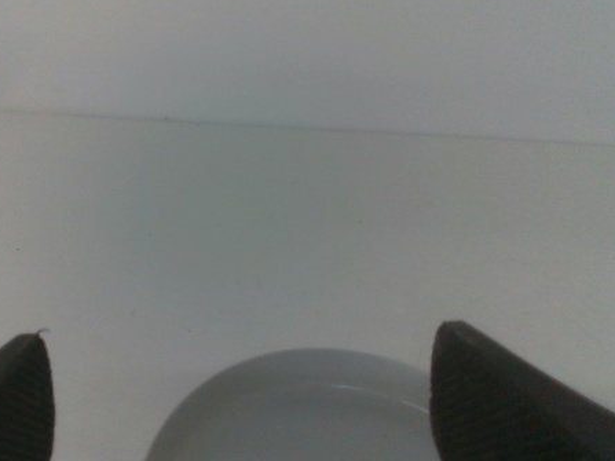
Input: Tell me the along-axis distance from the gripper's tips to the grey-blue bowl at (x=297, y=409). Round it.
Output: 0.17 meters
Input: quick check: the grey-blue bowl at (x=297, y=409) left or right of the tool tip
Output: Right
